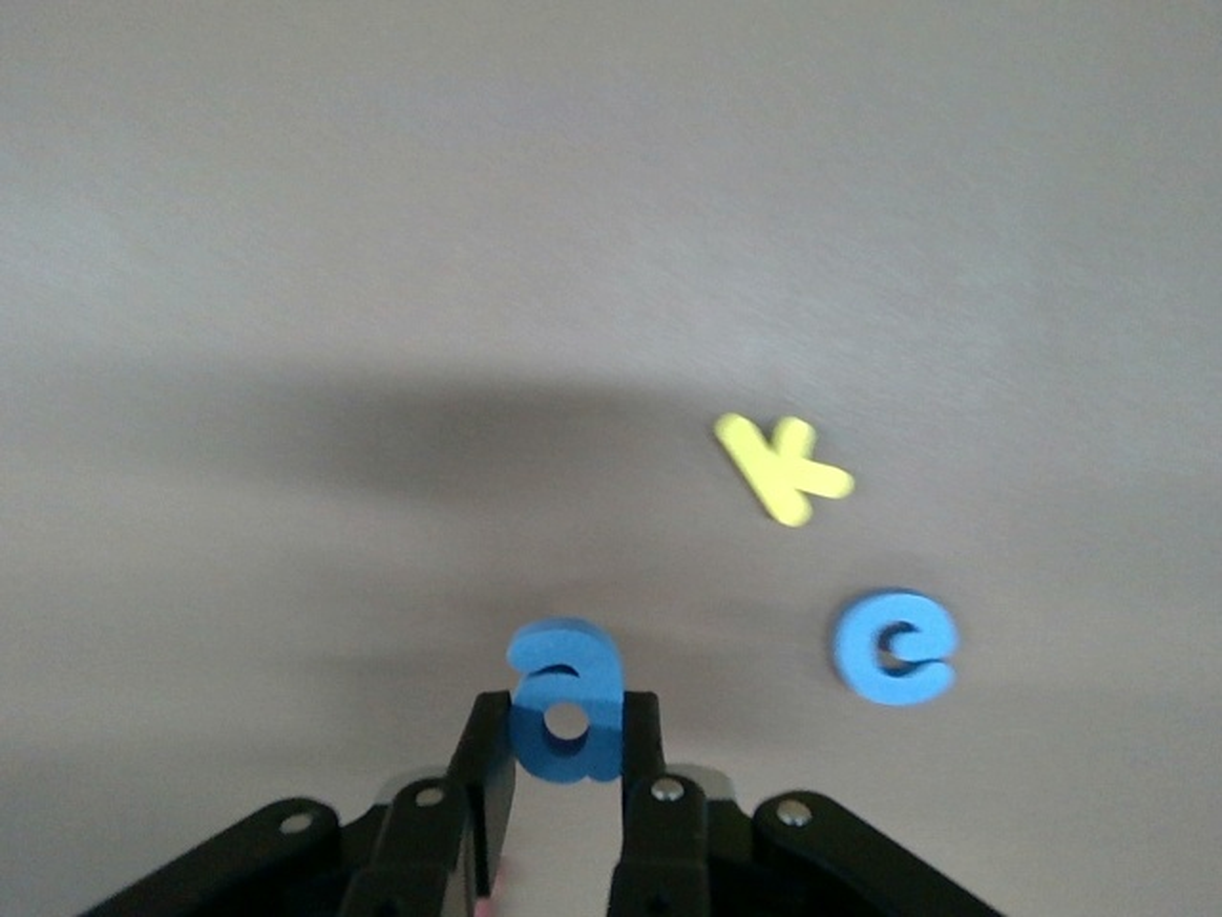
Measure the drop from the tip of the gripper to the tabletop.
4 cm
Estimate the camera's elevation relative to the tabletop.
20 cm
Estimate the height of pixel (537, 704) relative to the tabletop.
6 cm
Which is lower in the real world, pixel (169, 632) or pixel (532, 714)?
pixel (169, 632)
